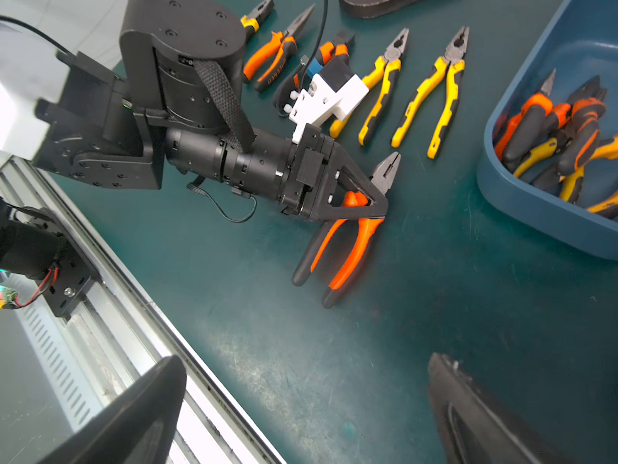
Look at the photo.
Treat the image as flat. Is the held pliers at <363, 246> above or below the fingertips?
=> above
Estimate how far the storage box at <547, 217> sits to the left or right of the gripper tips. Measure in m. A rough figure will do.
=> 0.20 to the right
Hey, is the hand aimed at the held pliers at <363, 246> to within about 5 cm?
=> nope
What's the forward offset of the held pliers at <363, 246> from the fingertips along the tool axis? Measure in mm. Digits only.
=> 165
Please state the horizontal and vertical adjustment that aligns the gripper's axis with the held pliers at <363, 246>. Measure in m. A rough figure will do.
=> 0.06 to the right, then 0.05 down
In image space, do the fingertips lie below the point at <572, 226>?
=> yep
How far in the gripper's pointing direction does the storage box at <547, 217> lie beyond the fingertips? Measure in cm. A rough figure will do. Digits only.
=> 13
